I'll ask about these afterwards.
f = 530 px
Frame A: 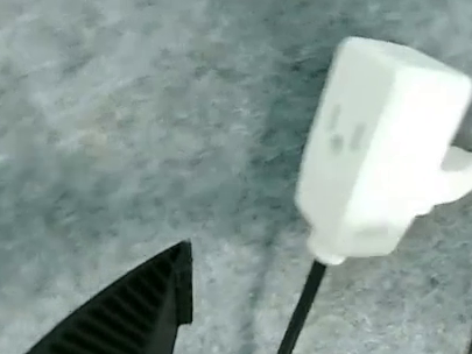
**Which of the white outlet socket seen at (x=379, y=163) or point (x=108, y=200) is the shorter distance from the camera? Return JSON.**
{"result": "white outlet socket seen at (x=379, y=163)"}

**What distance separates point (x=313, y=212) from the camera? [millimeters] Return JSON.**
{"result_mm": 140}

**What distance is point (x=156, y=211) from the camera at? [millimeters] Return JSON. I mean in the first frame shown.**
{"result_mm": 156}

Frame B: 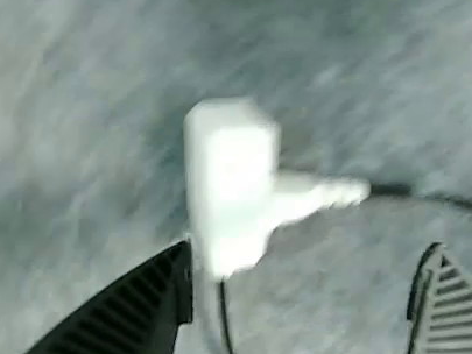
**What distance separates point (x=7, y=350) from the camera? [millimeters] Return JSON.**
{"result_mm": 220}

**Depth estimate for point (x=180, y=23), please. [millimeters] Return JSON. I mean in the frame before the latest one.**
{"result_mm": 133}

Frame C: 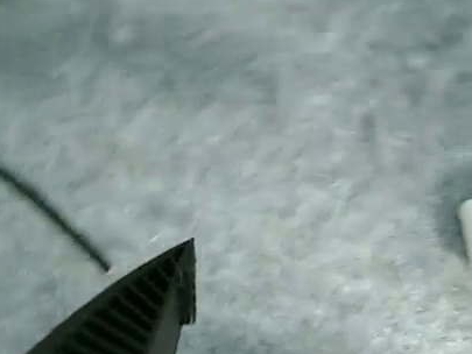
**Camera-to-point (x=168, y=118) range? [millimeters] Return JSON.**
{"result_mm": 176}

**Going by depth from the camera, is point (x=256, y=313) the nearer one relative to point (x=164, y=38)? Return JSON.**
{"result": false}

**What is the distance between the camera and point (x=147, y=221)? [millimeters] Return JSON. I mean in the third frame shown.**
{"result_mm": 189}

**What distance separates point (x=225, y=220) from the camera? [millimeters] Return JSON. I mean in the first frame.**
{"result_mm": 158}

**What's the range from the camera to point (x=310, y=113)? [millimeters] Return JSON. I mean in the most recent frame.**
{"result_mm": 174}

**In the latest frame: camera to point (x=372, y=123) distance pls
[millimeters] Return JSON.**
{"result_mm": 175}

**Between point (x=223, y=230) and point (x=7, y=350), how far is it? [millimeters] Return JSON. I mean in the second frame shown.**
{"result_mm": 119}

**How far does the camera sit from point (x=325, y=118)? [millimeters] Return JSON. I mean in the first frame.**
{"result_mm": 136}

